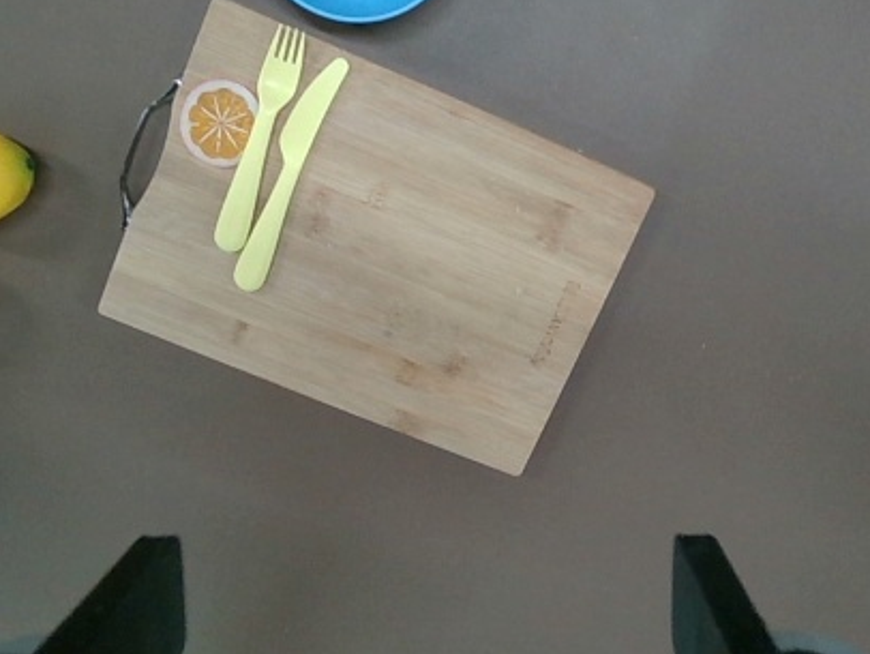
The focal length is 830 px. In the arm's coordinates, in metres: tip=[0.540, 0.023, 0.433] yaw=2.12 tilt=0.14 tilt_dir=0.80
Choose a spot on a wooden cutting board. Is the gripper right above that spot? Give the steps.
Wooden cutting board: at (410, 273)
Where the gripper would land: (445, 190)
Error right in the picture ≈ -0.026 m
Error up in the picture ≈ -0.058 m
Picture right, in the arm's axes = (cos(yaw), sin(yaw)) = (cos(2.12), sin(2.12)) = (-0.522, 0.853)
Picture up, in the arm's axes = (-sin(yaw), cos(yaw)) = (-0.853, -0.522)
Move = error right * picture right + error up * picture up = -0.026 * (-0.522, 0.853) + (-0.058) * (-0.853, -0.522) = (0.063, 0.008) m
Goal = tip + move = (0.540, 0.023) + (0.063, 0.008) = (0.603, 0.031) m
Length of the move = sqrt(0.063^2 + 0.008^2) = 0.064 m
Lined up (within 0.02 m)? 0.064 >= 0.02, so no
